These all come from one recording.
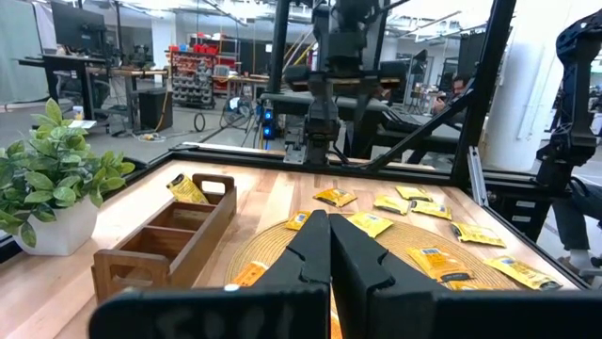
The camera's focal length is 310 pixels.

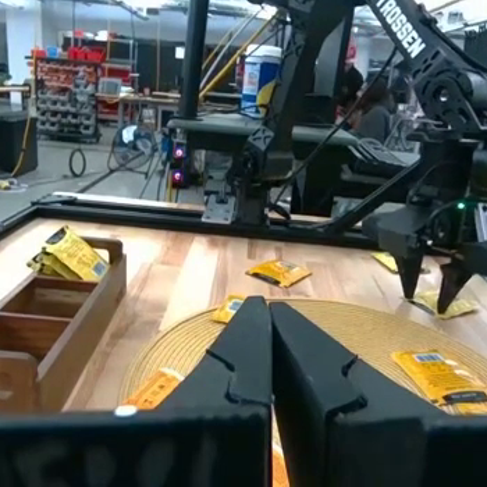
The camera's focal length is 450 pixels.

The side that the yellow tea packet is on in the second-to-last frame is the right.
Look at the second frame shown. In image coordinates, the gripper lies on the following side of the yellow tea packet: right.
